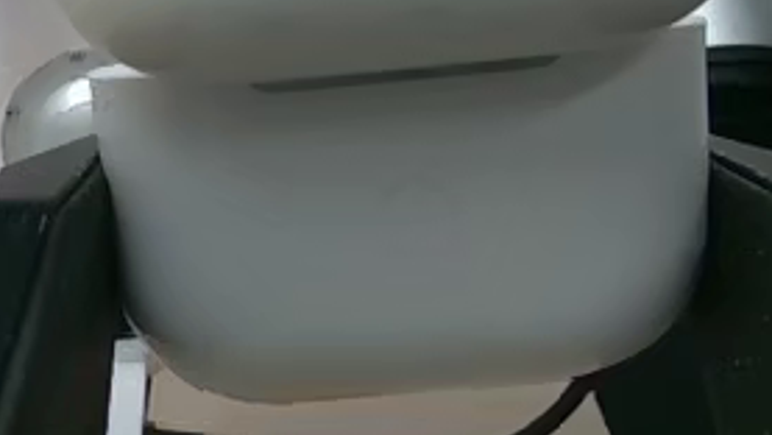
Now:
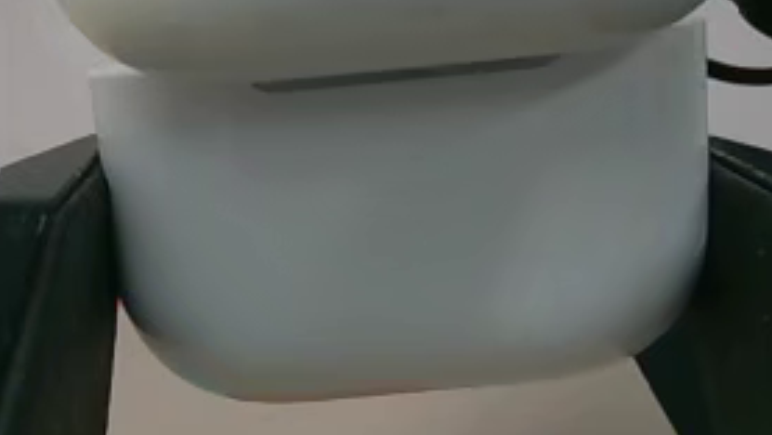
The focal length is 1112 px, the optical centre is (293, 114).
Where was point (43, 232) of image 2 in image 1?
on the gripper
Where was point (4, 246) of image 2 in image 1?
on the gripper
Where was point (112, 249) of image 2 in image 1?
on the gripper
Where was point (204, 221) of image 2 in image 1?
moved
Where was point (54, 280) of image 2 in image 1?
on the gripper
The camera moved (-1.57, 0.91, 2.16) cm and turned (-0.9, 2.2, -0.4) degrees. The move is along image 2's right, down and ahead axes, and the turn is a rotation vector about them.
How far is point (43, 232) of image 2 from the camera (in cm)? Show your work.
In image 1: it moves with the camera, so can't triangulate
Depth by eye ≈ 7.9 cm
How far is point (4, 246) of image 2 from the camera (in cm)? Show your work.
In image 1: it moves with the camera, so can't triangulate
Depth by eye ≈ 7.7 cm
